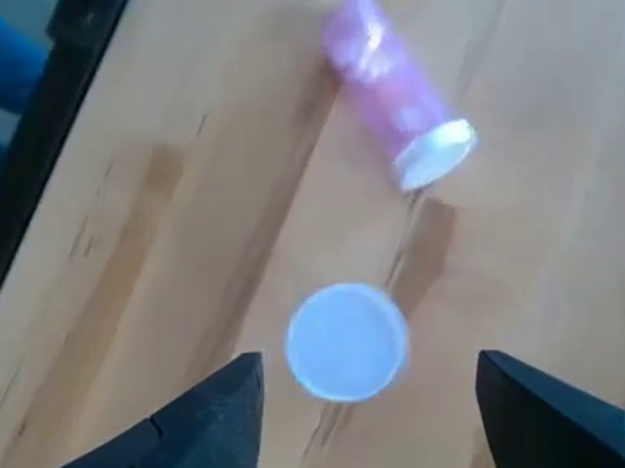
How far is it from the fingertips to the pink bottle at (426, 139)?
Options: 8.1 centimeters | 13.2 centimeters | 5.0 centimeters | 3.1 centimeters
8.1 centimeters
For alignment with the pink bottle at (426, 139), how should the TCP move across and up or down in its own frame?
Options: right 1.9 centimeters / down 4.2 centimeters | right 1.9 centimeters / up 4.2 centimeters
right 1.9 centimeters / up 4.2 centimeters
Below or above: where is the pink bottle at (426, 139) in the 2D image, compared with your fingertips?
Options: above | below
above
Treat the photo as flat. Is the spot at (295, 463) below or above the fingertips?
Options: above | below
below
